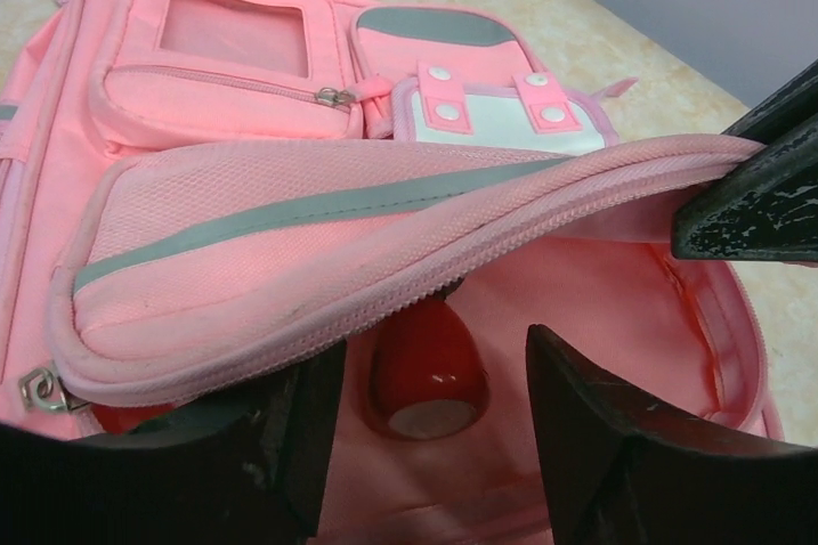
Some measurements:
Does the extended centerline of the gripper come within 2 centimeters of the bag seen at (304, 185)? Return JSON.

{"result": false}

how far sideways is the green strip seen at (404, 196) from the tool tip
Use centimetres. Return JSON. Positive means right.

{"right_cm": -0.8}

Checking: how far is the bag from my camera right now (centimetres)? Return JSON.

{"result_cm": 13.9}

